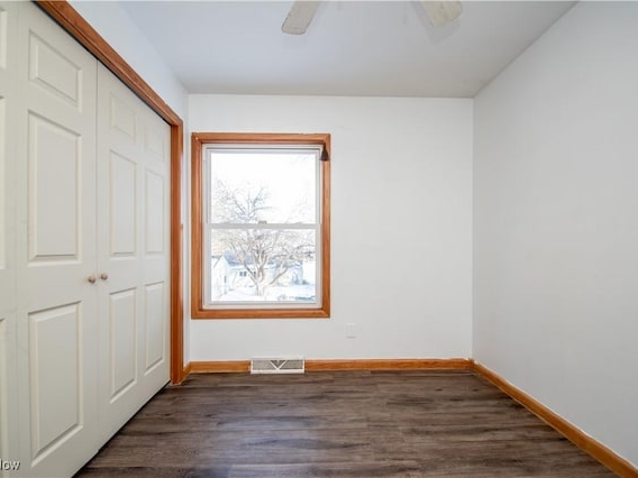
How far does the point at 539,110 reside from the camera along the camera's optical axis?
2.05 meters

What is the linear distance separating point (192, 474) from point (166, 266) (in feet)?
4.63

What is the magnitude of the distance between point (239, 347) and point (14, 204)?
1.99 m

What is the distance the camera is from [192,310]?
2740 mm

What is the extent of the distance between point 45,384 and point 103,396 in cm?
45

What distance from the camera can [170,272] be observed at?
7.99ft

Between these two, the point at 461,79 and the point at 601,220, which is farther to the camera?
the point at 461,79

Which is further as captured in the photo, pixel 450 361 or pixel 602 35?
pixel 450 361

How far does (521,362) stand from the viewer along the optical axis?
86.8 inches

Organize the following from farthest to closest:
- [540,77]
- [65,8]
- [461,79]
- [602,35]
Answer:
[461,79]
[540,77]
[602,35]
[65,8]

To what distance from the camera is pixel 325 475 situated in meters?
1.49

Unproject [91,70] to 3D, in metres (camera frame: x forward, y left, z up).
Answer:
(1.54, 1.15, 0.85)

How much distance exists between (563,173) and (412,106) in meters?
1.42

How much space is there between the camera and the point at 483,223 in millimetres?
2687

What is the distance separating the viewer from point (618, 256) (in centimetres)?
153

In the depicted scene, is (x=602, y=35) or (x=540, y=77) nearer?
(x=602, y=35)

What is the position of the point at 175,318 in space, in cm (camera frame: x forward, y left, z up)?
(246, 115, -64)

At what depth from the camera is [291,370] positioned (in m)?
2.71

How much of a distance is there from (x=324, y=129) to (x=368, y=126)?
1.36 ft

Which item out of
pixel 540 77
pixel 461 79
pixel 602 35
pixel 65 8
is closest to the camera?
pixel 65 8

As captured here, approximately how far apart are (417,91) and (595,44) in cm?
127

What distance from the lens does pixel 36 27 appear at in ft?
4.04

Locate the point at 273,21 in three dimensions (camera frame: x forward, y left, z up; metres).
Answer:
(1.87, 0.28, 1.32)
